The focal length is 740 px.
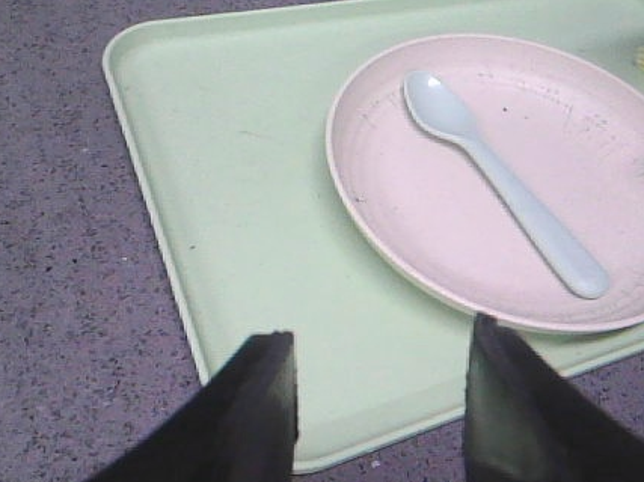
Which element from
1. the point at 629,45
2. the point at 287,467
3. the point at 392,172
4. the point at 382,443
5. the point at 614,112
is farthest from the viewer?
the point at 629,45

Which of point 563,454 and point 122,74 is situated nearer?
point 563,454

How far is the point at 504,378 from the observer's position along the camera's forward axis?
97 millimetres

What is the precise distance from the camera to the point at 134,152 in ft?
1.161

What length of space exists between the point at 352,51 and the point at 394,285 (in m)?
0.169

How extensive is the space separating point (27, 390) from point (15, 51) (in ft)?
0.665

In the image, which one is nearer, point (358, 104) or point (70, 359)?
point (70, 359)

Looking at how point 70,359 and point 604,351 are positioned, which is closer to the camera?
point 70,359

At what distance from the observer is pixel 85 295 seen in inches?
12.70

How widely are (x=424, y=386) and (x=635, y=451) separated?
0.776 feet

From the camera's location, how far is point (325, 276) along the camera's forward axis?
0.339 meters

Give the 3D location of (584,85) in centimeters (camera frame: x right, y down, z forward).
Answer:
(15.3, -9.1, 41.9)

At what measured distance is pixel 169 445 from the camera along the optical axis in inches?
3.26

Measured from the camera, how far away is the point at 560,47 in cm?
47.1

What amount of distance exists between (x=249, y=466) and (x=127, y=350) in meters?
0.229

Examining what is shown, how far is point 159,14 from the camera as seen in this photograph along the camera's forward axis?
444 mm

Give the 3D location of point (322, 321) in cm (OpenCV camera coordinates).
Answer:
(0.0, 3.5, 32.5)

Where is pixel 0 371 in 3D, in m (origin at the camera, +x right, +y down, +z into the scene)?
(-0.122, 0.050, 0.299)

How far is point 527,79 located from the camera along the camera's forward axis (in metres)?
0.428

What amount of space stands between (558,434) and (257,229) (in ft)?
0.912

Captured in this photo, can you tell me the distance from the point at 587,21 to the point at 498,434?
460 mm

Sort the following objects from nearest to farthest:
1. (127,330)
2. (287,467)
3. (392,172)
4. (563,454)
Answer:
(563,454) → (287,467) → (127,330) → (392,172)

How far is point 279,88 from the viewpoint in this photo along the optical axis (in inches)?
16.26
